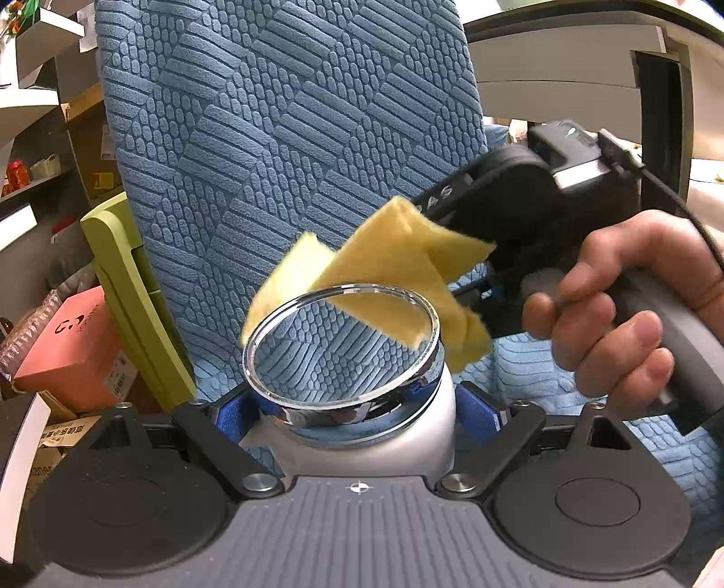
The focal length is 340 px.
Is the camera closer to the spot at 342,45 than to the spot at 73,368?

Yes

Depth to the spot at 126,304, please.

Approximately 392 millimetres

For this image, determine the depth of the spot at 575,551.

Approximately 36 millimetres

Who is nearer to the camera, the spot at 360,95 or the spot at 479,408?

The spot at 479,408

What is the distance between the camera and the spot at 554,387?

Approximately 223 millimetres

